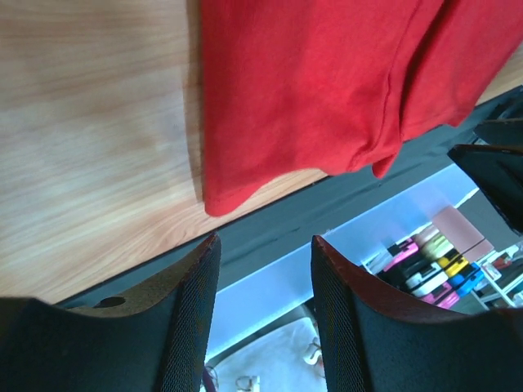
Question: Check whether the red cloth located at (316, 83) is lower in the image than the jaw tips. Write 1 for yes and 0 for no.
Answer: 0

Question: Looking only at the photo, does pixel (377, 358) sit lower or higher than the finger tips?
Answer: lower

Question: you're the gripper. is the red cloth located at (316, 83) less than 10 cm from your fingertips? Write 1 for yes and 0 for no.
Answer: 1

